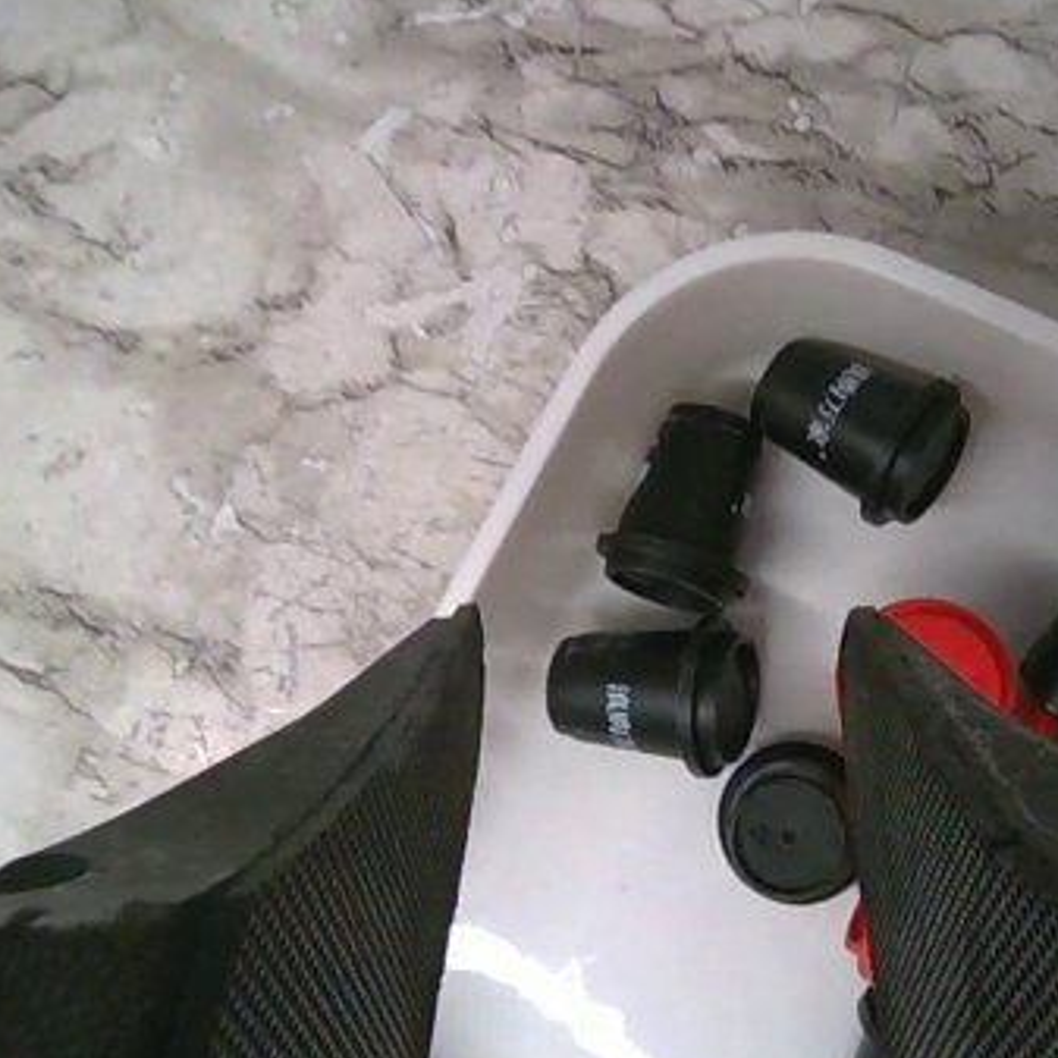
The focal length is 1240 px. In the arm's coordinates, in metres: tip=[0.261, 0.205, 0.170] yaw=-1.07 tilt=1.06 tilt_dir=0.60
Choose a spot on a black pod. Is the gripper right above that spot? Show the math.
Black pod: pixel (676, 695)
Going straight down, the gripper lands at: (773, 682)
Error right in the picture: about -0.018 m
Error up in the picture: about -0.004 m
Picture right, in the arm's axes = (cos(yaw), sin(yaw)) = (cos(-1.07), sin(-1.07)) = (0.480, -0.877)
Picture up, in the arm's axes = (-sin(yaw), cos(yaw)) = (0.877, 0.480)
Move = error right * picture right + error up * picture up = -0.018 * (0.480, -0.877) + (-0.004) * (0.877, 0.480) = (-0.012, 0.014) m
Target = tip + move = (0.261, 0.205) + (-0.012, 0.014) = (0.249, 0.219) m
Length of the move = sqrt((-0.012)^2 + 0.014^2) = 0.018 m
Lined up (within 0.02 m)? 0.018 < 0.02, so yes
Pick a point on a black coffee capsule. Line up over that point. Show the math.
Black coffee capsule: pixel (883, 428)
Going straight down, the gripper lands at: (773, 682)
Error right in the picture: about 0.028 m
Error up in the picture: about 0.054 m
Picture right, in the arm's axes = (cos(yaw), sin(yaw)) = (cos(-1.07), sin(-1.07)) = (0.480, -0.877)
Picture up, in the arm's axes = (-sin(yaw), cos(yaw)) = (0.877, 0.480)
Move = error right * picture right + error up * picture up = 0.028 * (0.480, -0.877) + 0.054 * (0.877, 0.480) = (0.061, 0.001) m
Target = tip + move = (0.261, 0.205) + (0.061, 0.001) = (0.322, 0.206) m
Length of the move = sqrt(0.061^2 + 0.001^2) = 0.061 m
Already lined up (within 0.02 m)? 0.061 >= 0.02, so no
